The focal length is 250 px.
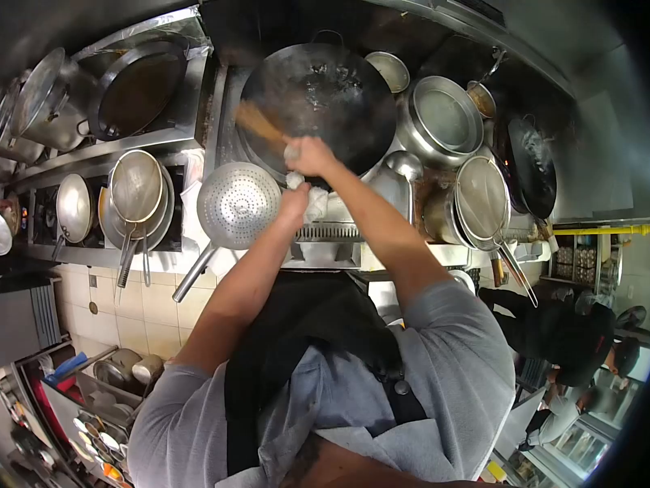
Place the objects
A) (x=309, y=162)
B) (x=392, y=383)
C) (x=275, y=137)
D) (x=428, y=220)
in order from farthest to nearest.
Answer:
(x=428, y=220) > (x=275, y=137) > (x=309, y=162) > (x=392, y=383)

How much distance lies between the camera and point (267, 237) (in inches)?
19.63

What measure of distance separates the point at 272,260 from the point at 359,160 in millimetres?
381

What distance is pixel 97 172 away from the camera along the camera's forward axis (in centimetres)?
62.0

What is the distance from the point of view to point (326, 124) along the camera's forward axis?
2.350ft

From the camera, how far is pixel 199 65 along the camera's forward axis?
0.627m

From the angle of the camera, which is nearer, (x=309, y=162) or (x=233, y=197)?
(x=309, y=162)

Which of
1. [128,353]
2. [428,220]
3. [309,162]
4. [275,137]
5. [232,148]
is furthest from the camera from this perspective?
[128,353]

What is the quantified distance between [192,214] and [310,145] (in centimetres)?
43.9

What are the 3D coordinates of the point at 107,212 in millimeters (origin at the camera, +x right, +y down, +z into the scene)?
(-756, -103, 624)

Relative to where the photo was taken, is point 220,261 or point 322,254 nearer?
point 220,261

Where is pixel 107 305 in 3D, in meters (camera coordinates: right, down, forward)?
(-1.634, 0.508, 1.319)

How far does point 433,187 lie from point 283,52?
691 millimetres

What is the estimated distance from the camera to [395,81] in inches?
28.47

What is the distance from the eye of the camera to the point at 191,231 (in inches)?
28.26

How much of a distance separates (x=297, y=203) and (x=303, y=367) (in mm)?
373

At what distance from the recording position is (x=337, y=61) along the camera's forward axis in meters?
0.630

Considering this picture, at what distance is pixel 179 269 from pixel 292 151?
0.626m

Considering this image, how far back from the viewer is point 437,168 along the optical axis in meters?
0.833

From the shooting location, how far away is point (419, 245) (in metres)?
0.427

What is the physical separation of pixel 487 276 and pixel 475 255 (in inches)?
43.14

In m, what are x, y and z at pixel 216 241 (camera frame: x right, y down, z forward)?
(-0.323, -0.004, 0.694)

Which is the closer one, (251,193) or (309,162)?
(309,162)
